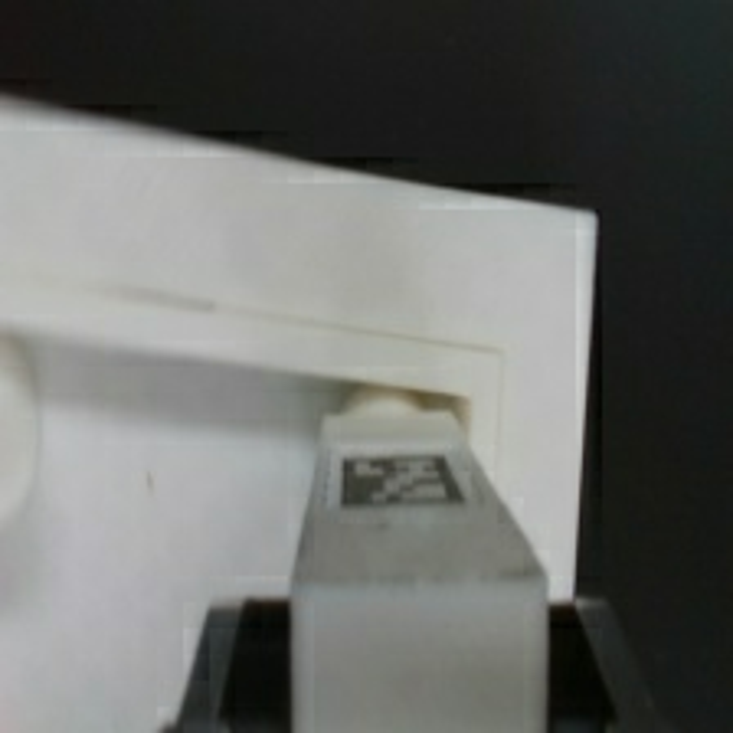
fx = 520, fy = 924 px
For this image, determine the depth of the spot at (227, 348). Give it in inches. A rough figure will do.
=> 5 inches
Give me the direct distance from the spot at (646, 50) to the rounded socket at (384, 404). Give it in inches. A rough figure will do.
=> 4 inches
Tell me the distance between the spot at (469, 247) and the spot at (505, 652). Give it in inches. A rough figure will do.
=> 3 inches
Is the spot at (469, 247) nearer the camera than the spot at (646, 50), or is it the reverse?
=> The spot at (469, 247)
